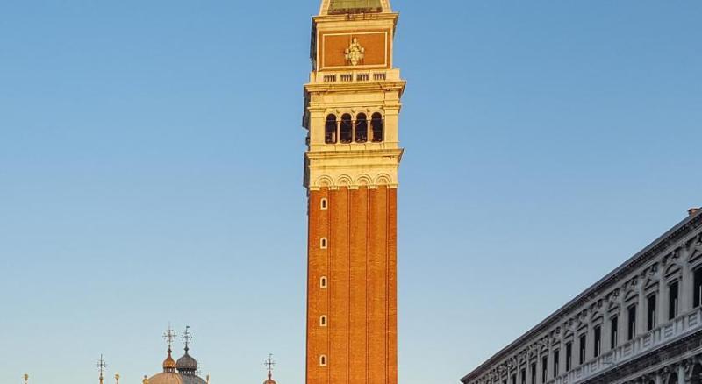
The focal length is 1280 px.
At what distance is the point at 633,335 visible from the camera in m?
53.2

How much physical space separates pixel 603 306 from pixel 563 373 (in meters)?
7.60

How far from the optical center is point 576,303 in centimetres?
6081

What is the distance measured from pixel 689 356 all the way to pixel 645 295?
6674 millimetres

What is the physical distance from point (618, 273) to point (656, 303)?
4475 mm

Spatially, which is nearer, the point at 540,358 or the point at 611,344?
the point at 611,344

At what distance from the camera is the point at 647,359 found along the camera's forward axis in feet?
164

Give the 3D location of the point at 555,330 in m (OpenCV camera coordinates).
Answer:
(10.40, 7.02, 65.25)

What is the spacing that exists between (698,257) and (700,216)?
1.87 metres

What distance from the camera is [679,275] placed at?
47844mm

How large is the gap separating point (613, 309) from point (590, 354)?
4.05 metres

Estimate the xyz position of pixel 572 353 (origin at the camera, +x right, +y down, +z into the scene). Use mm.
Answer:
(10718, 7832, 62156)

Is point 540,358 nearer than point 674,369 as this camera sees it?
No

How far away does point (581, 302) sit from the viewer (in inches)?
2373

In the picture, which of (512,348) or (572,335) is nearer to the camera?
(572,335)

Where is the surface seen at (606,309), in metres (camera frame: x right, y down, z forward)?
(11.27, 5.20, 56.59)

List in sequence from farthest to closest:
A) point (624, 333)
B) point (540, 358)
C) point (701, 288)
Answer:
point (540, 358) → point (624, 333) → point (701, 288)

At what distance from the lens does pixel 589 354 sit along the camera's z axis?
194 feet

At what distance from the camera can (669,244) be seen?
48812mm

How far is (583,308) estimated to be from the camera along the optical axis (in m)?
59.9

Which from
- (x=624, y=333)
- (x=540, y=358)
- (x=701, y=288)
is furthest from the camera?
(x=540, y=358)

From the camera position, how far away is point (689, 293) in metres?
46.5

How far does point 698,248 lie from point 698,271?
0.88 m
